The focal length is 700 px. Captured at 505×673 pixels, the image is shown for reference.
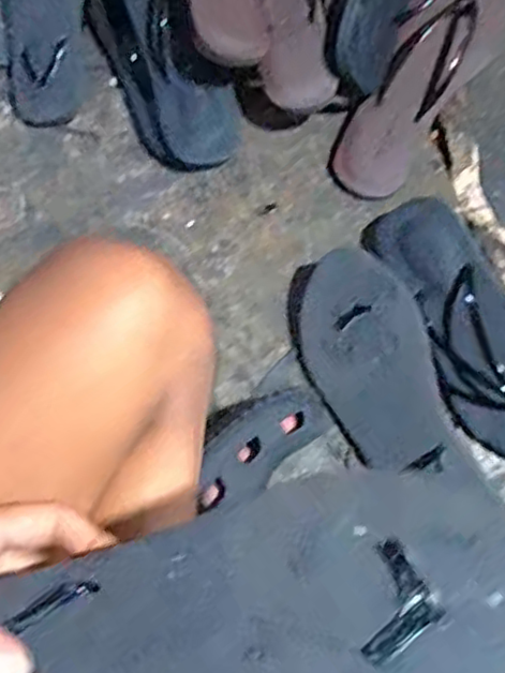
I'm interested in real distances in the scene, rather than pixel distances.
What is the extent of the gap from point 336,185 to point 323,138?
0.05 m

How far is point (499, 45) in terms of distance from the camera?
691 millimetres

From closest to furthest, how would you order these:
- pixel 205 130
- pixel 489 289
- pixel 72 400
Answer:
pixel 72 400, pixel 489 289, pixel 205 130

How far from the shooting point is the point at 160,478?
391mm

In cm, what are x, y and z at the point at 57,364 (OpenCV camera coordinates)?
(-9.9, 1.4, 35.3)

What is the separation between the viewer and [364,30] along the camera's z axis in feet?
2.10

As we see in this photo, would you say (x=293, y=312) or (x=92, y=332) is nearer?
(x=92, y=332)

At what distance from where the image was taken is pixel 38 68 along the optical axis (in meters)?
0.68

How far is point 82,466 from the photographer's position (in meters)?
0.37

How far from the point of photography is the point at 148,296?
0.36 metres

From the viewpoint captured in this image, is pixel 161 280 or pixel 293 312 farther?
pixel 293 312

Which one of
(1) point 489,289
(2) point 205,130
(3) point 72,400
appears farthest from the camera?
(2) point 205,130

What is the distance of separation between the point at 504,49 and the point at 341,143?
189mm

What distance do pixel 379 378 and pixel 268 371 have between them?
0.311 ft

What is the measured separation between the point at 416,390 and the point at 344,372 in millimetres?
58

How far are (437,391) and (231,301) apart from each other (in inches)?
7.64

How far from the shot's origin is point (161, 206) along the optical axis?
66.1 cm

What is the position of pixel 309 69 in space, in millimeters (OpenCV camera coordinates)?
(51, -243, 637)

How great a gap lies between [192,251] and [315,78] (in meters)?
0.19

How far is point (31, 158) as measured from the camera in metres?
0.68

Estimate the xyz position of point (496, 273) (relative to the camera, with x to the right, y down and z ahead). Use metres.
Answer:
(0.214, -0.055, 0.620)

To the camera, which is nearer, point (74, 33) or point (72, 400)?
point (72, 400)

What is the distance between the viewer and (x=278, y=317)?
61.9 cm
